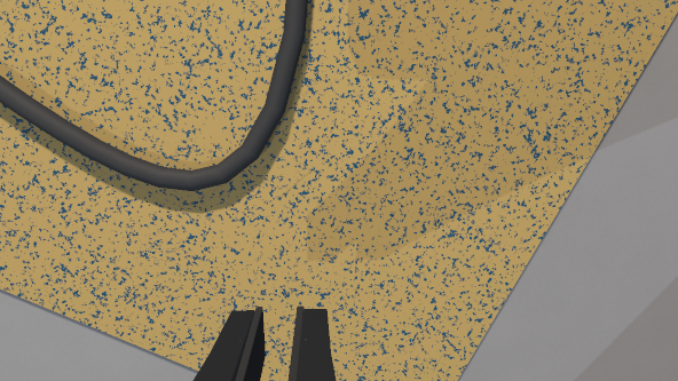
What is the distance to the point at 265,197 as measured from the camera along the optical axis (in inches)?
4.53

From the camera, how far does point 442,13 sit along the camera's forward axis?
107 millimetres

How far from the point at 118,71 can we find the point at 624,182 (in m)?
0.126

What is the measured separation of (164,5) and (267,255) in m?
0.063

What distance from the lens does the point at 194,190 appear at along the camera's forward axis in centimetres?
11.1

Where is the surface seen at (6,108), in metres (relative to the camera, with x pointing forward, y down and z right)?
(0.109, -0.019, -0.077)

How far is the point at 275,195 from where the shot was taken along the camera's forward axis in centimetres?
11.5

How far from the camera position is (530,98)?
0.368 feet

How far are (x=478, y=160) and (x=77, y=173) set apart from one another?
0.318 feet

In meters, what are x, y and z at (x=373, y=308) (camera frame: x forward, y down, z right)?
(0.122, 0.031, 0.009)

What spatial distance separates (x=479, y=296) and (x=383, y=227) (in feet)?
0.104

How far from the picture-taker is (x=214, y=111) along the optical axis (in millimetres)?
110

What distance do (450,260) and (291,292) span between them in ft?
0.136

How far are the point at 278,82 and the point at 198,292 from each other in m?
0.057

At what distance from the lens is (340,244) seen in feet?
0.387

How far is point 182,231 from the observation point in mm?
116

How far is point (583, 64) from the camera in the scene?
111mm

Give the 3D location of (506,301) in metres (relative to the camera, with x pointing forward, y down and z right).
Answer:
(0.124, 0.029, 0.044)
